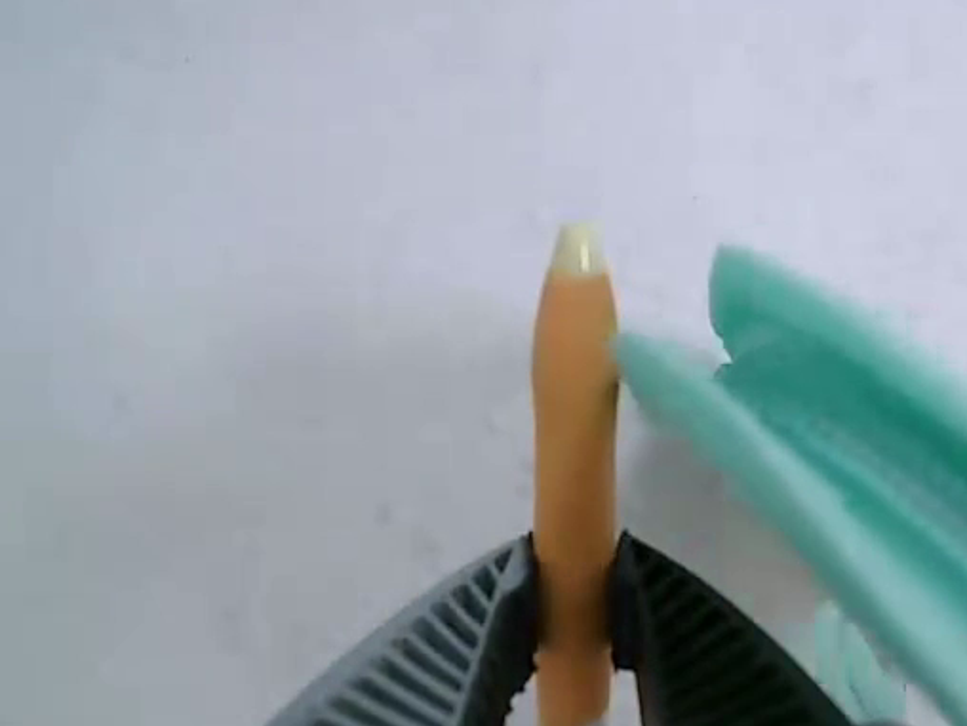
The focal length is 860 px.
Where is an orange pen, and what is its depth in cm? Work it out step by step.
Location: (573, 391)
Edge pixels: (533, 546), (615, 545)
Size in the image = √((615 - 533)² + (546 - 545)²) = 82 px
True size ≈ 1.2 cm
Distance = focal length · true size / size in the image = 860 · 1.2 / 82 = 12.6 cm
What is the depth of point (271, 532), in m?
0.264
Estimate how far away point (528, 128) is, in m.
0.248
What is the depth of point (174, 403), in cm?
26.1
